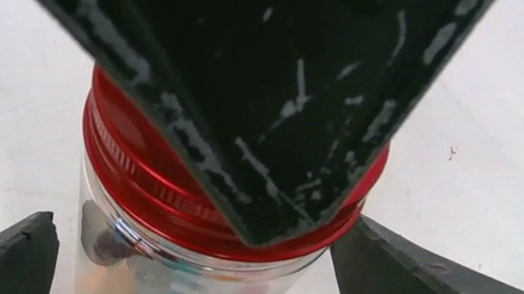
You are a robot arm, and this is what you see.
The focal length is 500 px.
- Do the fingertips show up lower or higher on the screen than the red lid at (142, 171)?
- lower
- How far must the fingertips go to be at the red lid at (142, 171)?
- 0.064 m
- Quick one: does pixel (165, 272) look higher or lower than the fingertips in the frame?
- lower
